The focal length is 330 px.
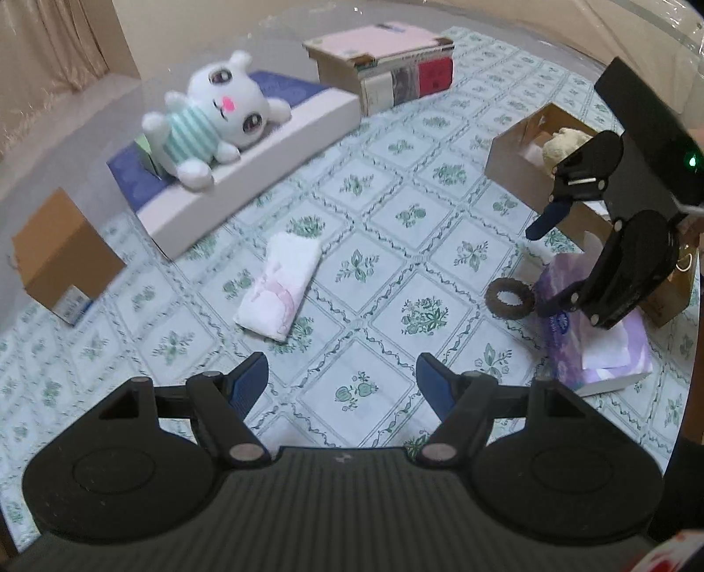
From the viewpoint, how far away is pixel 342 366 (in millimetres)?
300

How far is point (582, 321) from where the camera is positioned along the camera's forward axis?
230 millimetres

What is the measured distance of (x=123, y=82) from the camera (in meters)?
0.873

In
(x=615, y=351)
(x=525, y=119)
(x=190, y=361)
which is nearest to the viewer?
(x=615, y=351)

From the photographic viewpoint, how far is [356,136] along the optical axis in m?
0.474

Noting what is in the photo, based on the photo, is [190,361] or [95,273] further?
[95,273]

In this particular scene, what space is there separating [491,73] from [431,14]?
0.659 m

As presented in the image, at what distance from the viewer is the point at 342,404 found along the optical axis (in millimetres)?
281

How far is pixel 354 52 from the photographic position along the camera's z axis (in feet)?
1.487

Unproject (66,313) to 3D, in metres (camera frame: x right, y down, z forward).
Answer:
(-0.365, 0.046, 0.317)

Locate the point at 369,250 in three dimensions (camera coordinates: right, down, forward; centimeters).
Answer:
(2.9, -3.2, 36.6)

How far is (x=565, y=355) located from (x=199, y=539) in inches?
12.20

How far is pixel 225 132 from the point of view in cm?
35.0

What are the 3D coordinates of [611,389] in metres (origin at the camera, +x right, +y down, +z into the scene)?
(0.270, 0.112, 0.234)

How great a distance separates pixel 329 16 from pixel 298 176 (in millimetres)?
993

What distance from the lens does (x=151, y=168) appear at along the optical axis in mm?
379

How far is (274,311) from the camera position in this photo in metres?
0.307

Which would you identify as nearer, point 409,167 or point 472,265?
point 472,265

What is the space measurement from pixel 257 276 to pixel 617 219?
13.64 inches

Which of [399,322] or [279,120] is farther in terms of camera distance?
[279,120]

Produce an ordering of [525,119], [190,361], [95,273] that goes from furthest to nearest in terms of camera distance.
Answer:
[525,119] → [95,273] → [190,361]

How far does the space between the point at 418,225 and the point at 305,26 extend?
992 mm

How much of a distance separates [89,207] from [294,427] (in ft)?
1.759
